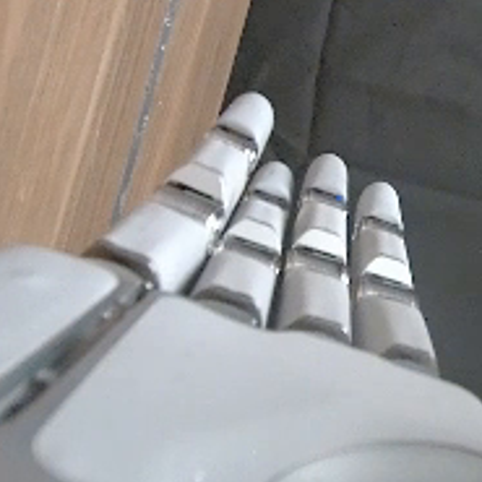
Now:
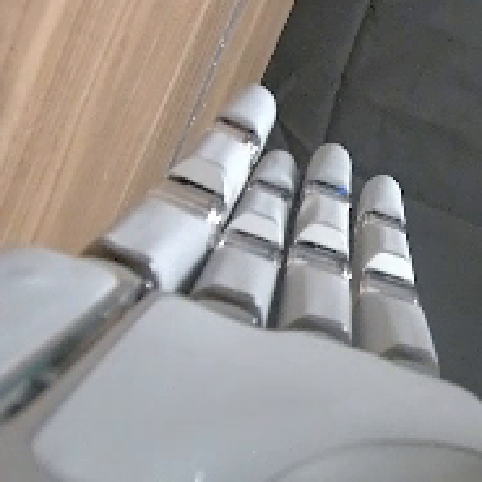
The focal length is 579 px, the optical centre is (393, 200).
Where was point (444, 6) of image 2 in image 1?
out of view
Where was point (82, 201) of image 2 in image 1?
out of view
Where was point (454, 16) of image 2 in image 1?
out of view
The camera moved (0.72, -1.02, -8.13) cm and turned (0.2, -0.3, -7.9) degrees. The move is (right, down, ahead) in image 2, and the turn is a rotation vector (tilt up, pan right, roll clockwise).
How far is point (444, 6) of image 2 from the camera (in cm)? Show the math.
Match in image 1: out of view, so can't triangulate
Depth by eye ~ 75.3 cm
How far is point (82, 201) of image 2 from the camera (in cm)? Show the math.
Match in image 1: out of view, so can't triangulate
Depth by eye ~ 32.0 cm
